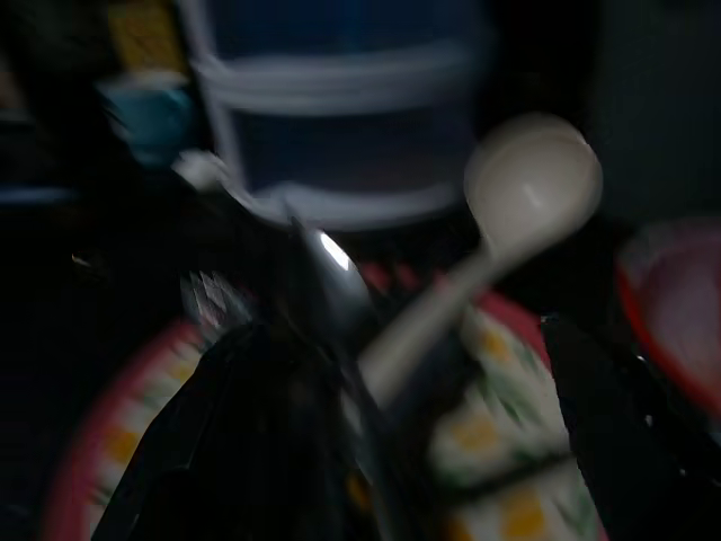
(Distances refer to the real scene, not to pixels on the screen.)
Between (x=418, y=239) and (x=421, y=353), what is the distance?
4.50 inches

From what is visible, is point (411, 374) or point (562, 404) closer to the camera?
point (562, 404)

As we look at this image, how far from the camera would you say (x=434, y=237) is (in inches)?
12.35

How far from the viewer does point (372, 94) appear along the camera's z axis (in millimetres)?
298

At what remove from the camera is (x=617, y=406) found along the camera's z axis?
0.249 ft

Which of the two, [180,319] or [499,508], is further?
[180,319]

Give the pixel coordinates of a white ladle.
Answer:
(530, 186)

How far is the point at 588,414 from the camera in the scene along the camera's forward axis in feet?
0.275

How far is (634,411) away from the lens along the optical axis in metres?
0.072

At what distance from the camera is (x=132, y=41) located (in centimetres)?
51.1

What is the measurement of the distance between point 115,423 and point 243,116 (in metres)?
0.226

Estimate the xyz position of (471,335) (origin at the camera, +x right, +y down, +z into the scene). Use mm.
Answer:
(51, 33, 222)

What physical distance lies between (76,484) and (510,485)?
0.544 ft

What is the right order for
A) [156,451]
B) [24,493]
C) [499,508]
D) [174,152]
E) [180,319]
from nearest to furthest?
[156,451] < [499,508] < [24,493] < [180,319] < [174,152]

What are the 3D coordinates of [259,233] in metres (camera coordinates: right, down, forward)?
(-0.081, -0.025, 0.356)

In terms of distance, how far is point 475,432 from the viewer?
181 millimetres

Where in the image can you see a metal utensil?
[328, 283]

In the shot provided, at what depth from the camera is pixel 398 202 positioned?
34.3 cm

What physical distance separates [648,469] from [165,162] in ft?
1.654
